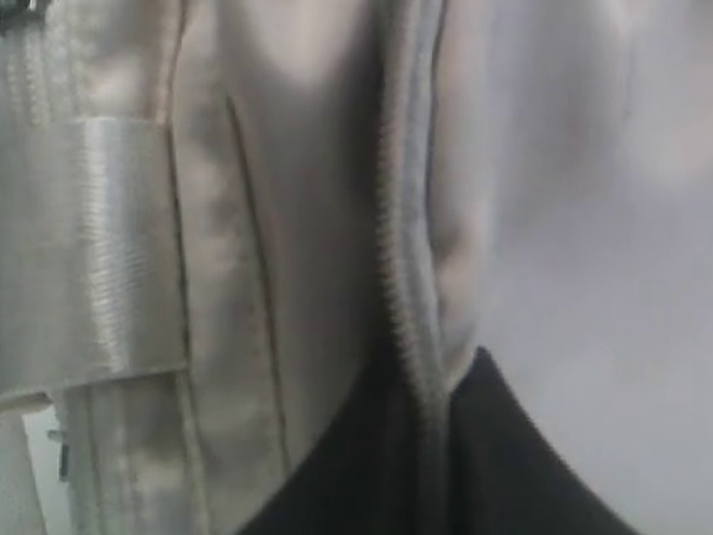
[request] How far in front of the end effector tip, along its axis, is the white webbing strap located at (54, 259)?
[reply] 0.9 centimetres
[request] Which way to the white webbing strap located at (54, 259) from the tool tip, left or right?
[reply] Left
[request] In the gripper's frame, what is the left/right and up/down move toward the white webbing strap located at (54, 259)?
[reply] 5.4 centimetres to the left / 2.2 centimetres up
